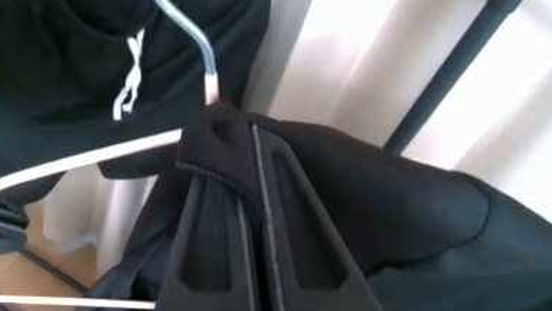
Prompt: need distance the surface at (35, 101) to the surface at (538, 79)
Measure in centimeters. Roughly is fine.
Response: 63 cm

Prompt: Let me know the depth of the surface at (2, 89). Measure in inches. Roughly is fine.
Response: 20 in

